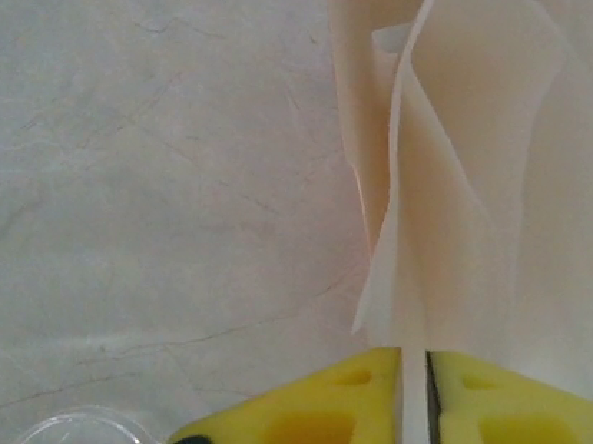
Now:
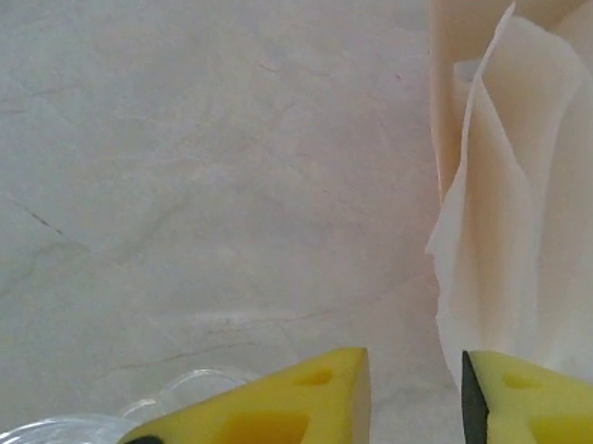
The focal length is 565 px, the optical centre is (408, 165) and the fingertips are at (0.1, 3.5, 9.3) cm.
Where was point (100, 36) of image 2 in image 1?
out of view
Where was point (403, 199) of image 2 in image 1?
[321, 193]
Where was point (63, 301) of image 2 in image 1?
out of view
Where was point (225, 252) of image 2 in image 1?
[96, 262]
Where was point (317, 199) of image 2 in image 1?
[213, 194]
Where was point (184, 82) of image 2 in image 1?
[33, 43]
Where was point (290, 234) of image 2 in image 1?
[179, 237]
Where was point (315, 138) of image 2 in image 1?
[209, 117]
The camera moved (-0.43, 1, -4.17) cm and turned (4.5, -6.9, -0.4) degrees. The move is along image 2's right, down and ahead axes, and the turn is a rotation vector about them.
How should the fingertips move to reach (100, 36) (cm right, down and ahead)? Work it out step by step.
Match in image 1: out of view, so can't triangulate
Depth by eye ≈ 25.6 cm
Right of the camera ≈ -14.1 cm
Down from the camera ≈ -5.9 cm
Offset = (right, down, depth) - fingertips = (-14.1, -5.9, 25.6) - (0.1, 3.5, 9.3) = (-14.2, -9.4, 16.3) cm
Is that point where the fingertips would close? no
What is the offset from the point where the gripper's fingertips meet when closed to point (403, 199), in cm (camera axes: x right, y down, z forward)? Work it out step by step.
Match in image 1: (321, 193)
Lens distortion: small
Without the rotation = (321, 193) rotated by (-4.5, 6.9, 0.4) degrees = (389, 237)
Parallax in y = 237 - 199 = 38 px
Pixels from centre = 237 - 165 = 72 px
Depth = (focal length · move down - pixels from centre · move ahead) / parallax = (565 · 1 - 72 · (-4.17)) / 38 = (565 - (-300.24)) / 38 = 865.24 / 38 = 22.8 cm
Right of the camera = (x - centre x) · depth / focal length = (403 - 408) · 22.8 / 565 = -0.2 cm
Down from the camera = (y - centre y) · depth / focal length = (199 - 165) · 22.8 / 565 = 1.4 cm
Offset = (right, down, depth) - fingertips = (-0.2, 1.4, 22.8) - (0.1, 3.5, 9.3) = (-0.3, -2.1, 13.5) cm
Is that point where the fingertips would close? no
